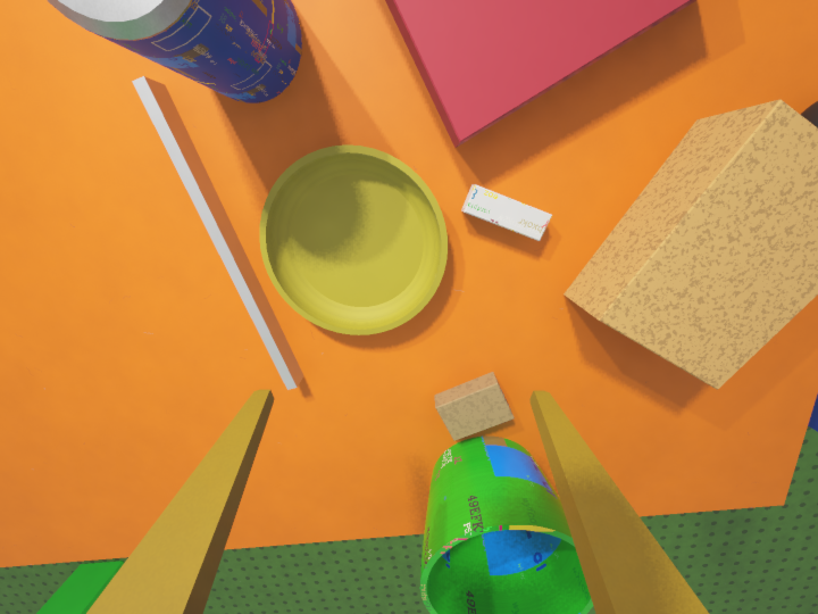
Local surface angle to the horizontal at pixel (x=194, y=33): 90°
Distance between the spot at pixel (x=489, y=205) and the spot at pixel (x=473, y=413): 17 cm
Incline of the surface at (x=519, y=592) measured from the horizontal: 84°
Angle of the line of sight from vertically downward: 20°
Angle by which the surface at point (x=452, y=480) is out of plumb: 8°
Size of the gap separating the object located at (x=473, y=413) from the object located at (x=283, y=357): 12 cm
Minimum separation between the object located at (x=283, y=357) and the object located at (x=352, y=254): 2 cm
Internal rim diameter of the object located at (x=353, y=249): 13 cm
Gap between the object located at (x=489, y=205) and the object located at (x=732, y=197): 5 cm
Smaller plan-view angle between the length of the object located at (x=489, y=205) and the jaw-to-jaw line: 19°
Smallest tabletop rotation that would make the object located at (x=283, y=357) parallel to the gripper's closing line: 72°
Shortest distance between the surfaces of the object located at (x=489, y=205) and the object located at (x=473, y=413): 12 cm
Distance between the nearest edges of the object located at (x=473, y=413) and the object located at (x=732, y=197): 9 cm
